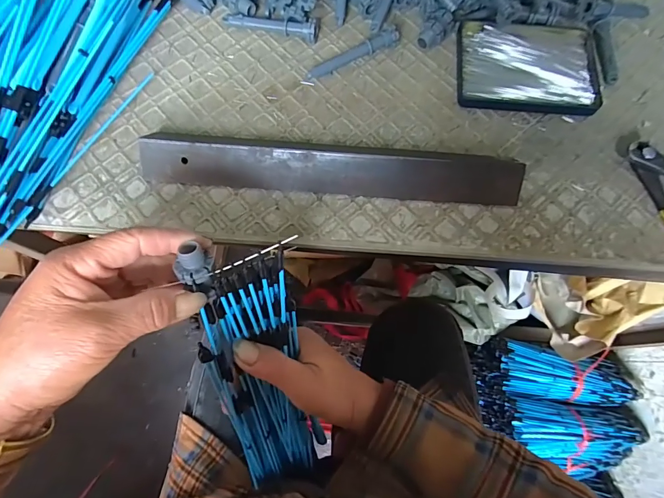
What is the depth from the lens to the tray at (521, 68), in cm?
36.5
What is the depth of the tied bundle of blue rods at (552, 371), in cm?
88.9
